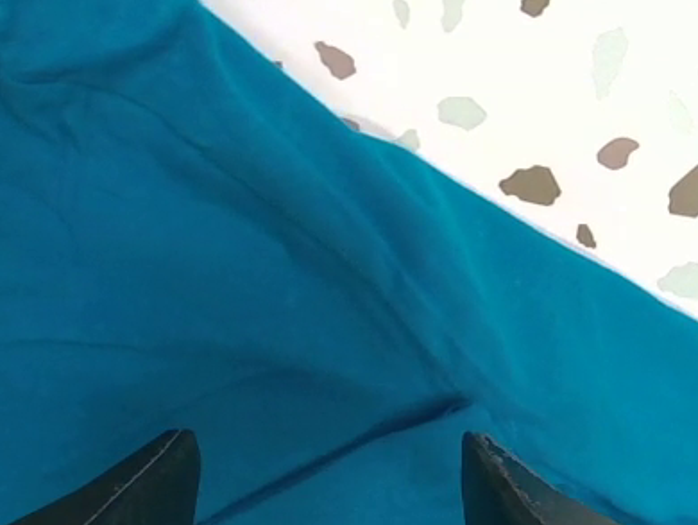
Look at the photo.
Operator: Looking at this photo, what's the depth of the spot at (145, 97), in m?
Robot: approx. 0.150 m
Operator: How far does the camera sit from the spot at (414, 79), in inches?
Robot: approx. 7.2 in
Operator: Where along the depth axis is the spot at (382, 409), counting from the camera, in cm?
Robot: approx. 18.2 cm
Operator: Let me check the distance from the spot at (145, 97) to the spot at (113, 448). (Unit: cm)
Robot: approx. 8.2 cm
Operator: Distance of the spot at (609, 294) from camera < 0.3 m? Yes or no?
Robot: yes
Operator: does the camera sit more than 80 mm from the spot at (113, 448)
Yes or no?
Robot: yes
